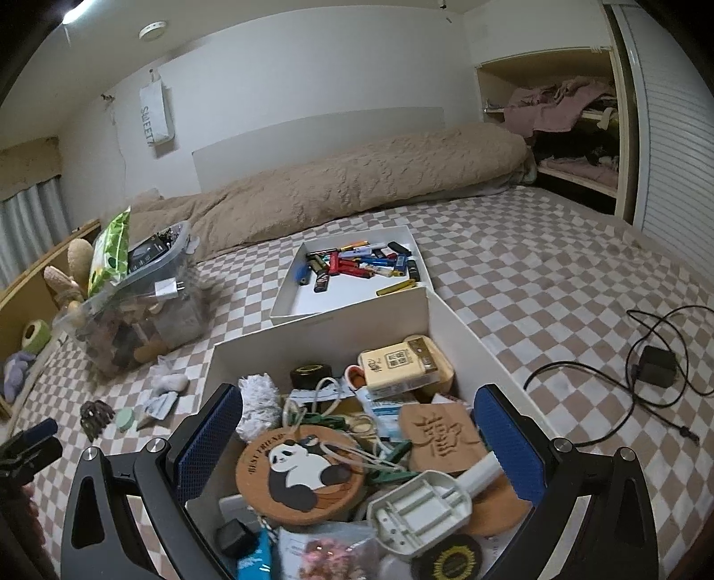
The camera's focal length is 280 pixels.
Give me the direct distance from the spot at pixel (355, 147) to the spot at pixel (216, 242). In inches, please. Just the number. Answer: 25.8
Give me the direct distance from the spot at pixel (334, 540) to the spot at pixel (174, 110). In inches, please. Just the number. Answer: 56.2
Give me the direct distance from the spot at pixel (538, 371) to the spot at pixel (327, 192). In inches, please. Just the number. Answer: 30.8
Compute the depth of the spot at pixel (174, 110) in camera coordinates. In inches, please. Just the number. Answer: 30.0
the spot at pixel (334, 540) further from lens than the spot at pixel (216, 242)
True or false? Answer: False
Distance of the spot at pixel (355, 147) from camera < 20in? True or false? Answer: False
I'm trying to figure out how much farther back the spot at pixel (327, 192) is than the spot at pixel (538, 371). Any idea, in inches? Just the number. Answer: 21.2
